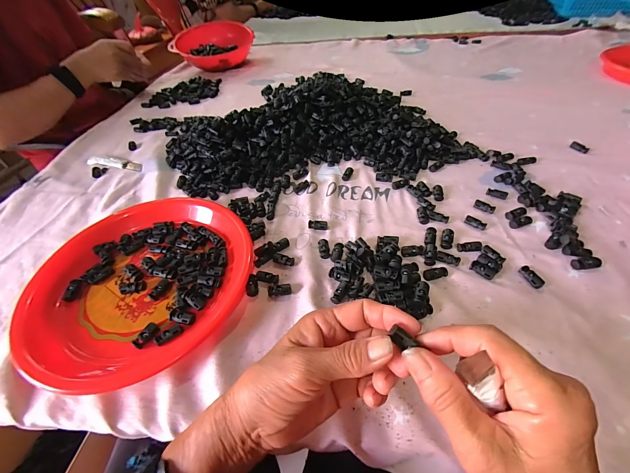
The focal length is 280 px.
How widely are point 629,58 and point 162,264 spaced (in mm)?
1112

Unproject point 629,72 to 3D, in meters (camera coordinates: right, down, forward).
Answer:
(0.732, -0.382, 0.648)

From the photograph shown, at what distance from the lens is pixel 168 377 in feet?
0.889

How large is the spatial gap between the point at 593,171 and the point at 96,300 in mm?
728

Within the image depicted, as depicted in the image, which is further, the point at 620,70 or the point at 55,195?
the point at 620,70

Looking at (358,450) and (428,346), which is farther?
(358,450)

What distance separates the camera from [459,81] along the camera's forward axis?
688mm

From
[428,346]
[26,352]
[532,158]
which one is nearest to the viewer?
[428,346]

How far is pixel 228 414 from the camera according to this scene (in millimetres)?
188

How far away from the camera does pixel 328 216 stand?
1.346ft

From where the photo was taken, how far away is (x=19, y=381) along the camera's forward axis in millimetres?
268

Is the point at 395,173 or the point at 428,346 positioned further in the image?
the point at 395,173

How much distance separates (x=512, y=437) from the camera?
14.7cm

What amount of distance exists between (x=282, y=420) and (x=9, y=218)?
536 millimetres

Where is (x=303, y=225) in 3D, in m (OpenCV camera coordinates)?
(-0.017, -0.015, 0.402)

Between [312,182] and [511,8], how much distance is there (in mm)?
1154

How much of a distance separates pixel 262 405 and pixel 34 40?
934mm

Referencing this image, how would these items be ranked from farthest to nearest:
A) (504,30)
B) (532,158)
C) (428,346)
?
(504,30), (532,158), (428,346)

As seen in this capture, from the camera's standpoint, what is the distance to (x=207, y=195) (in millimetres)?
452

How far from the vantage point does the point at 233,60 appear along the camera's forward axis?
822mm

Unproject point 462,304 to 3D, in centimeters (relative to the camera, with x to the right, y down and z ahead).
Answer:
(16.5, 7.5, 31.0)

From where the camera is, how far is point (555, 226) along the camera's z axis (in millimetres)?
365

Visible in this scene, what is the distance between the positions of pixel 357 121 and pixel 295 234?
26.8 cm
